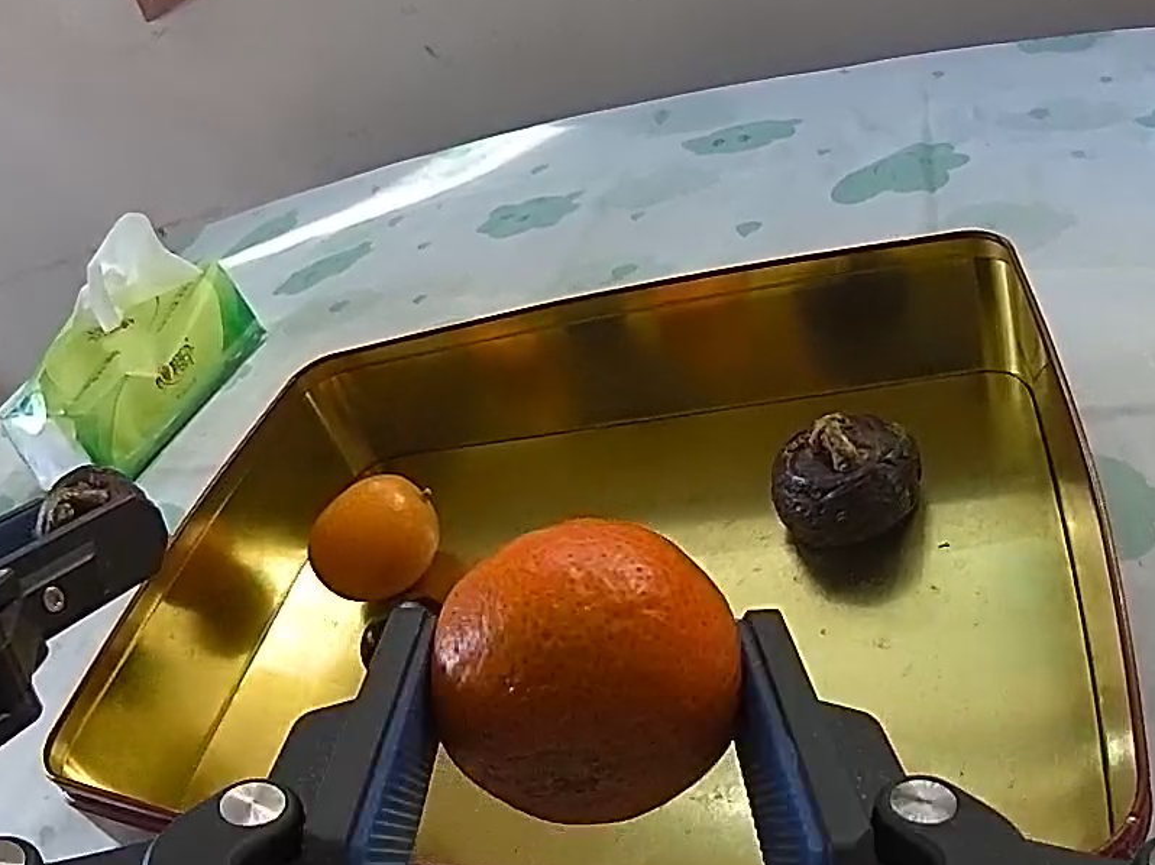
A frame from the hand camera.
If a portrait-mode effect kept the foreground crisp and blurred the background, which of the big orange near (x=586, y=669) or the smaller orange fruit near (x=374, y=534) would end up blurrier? the smaller orange fruit
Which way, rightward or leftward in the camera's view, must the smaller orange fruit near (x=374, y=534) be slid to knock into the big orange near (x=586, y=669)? rightward
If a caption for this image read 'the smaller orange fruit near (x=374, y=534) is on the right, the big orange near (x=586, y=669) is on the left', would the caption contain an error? yes
